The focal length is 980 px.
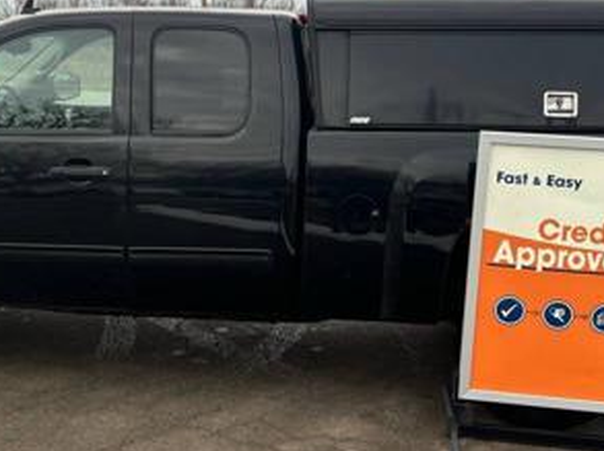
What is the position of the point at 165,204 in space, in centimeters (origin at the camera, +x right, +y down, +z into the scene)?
(-65, -10, 462)

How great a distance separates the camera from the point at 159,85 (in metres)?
4.66

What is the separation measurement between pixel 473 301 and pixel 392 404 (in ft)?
2.77

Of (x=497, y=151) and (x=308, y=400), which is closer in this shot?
(x=497, y=151)

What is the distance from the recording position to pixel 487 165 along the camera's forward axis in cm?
419

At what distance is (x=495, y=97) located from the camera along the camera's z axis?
4.43m

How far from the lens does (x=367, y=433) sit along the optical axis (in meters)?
4.57

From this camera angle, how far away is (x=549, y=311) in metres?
4.40

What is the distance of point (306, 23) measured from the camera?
467 cm

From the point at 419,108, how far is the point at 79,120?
5.33 feet

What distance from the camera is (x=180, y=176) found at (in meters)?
4.60

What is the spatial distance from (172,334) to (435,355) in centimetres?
157

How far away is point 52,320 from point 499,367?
114 inches

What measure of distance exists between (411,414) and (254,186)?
136cm

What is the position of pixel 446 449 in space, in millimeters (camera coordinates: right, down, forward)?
(635, 994, 4439)

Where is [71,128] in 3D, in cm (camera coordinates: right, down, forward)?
(-112, -47, 466)

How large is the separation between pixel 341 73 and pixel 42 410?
2123 mm

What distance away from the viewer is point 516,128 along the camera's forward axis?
4.43 meters

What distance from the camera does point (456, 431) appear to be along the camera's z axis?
175 inches
